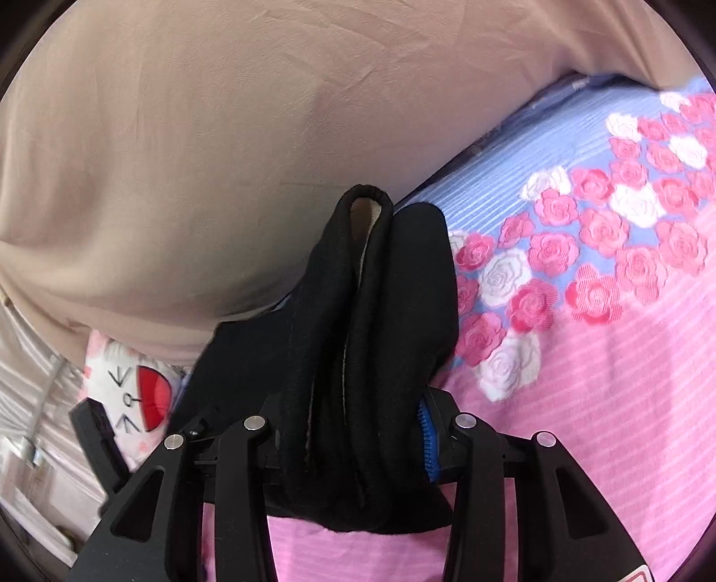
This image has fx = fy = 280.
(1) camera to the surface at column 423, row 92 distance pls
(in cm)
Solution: That's 17.4 cm.
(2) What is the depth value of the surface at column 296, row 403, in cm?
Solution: Approximately 7.8 cm.
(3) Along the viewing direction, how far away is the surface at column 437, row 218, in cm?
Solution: About 13.5 cm from the camera.
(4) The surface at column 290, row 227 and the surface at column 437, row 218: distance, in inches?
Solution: Around 6.7 in.
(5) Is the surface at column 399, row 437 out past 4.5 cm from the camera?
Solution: Yes
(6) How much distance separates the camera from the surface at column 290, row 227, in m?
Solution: Depth: 0.262 m.
